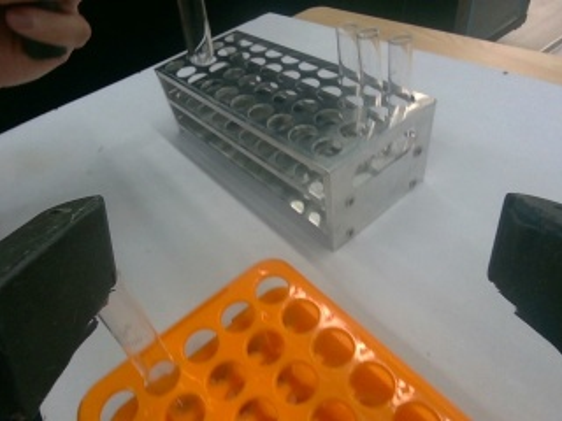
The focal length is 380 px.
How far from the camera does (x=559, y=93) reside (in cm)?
36.2

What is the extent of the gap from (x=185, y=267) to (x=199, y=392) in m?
0.13

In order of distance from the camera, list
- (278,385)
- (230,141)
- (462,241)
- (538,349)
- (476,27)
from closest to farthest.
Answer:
1. (278,385)
2. (538,349)
3. (462,241)
4. (230,141)
5. (476,27)

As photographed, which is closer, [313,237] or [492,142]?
[313,237]

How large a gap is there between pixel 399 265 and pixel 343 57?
0.496ft

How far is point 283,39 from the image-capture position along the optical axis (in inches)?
21.88

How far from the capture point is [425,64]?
443 mm

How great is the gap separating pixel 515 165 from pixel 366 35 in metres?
0.16

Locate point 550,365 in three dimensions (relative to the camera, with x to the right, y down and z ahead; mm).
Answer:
(140, 81, 199)

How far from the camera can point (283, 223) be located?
0.30 meters

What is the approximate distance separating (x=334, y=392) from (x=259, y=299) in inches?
2.46

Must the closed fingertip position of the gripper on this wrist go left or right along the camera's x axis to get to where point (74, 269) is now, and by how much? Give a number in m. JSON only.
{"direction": "left", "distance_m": 0.047}

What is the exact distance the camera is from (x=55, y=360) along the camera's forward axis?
0.217 feet

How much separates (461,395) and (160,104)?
42.9cm

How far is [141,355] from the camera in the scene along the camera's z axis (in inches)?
6.14

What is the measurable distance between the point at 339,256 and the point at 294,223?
4.8cm

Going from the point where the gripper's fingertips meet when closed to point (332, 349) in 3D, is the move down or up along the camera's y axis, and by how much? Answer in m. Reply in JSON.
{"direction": "down", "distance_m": 0.058}

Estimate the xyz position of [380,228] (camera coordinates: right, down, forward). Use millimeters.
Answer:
(72, 14, 280)

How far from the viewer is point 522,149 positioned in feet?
1.04

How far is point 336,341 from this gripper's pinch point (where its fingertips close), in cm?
8.6

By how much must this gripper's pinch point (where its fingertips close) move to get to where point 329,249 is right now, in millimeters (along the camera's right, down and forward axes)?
(28, 22, 162)

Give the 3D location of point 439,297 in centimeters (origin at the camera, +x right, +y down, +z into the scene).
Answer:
(9.7, 5.3, 23.6)

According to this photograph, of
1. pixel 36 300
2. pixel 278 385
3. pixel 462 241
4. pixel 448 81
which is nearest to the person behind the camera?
pixel 36 300

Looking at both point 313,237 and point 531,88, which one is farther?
point 531,88

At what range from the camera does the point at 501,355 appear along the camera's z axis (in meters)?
0.21

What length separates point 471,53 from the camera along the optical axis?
48.2cm
